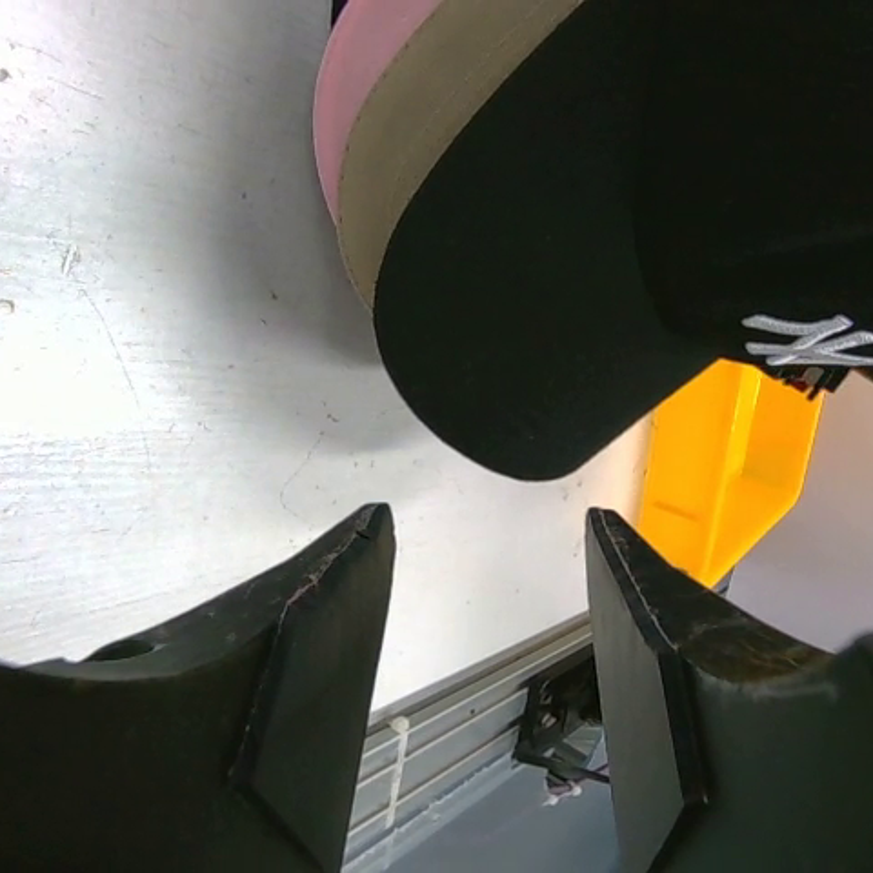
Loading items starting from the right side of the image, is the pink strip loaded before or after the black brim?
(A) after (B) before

A

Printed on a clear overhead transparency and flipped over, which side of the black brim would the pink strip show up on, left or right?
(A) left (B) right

B

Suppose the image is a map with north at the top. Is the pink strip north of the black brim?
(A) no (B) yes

B

